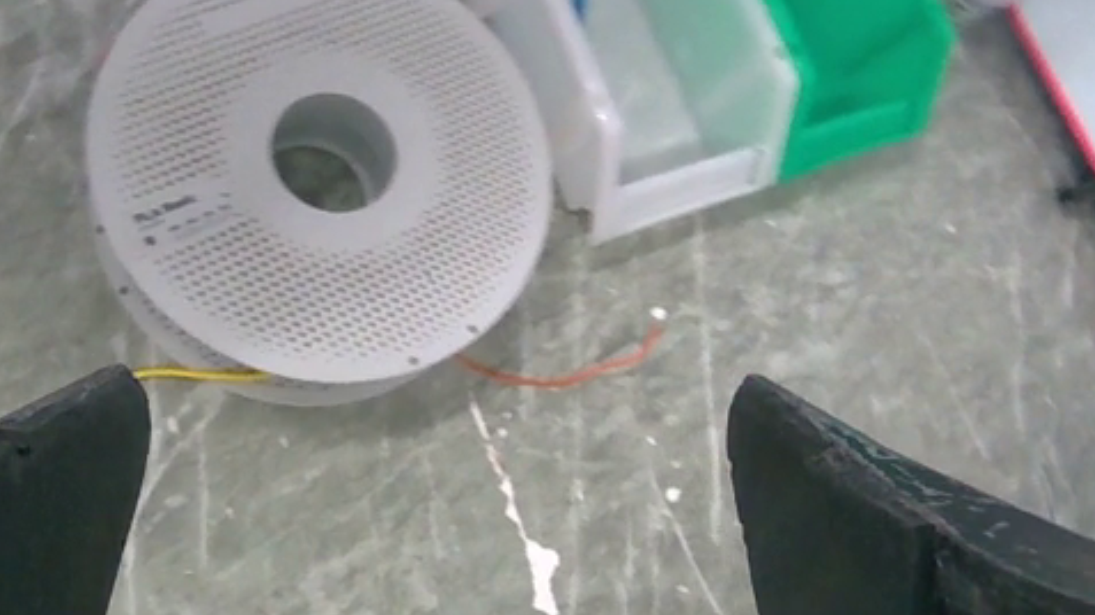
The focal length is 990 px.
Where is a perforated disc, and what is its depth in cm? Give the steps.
Position in the image: (297, 49)
Edges: (88, 165), (549, 165)
Size in the image = 549 − 88 = 461 px
Physical size ≈ 19.8 cm
Distance from the camera = focal length × physical size / size in the image = 990 × 19.8 / 461 = 42.5 cm
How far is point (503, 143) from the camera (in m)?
0.45
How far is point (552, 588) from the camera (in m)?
0.47
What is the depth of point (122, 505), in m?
0.14
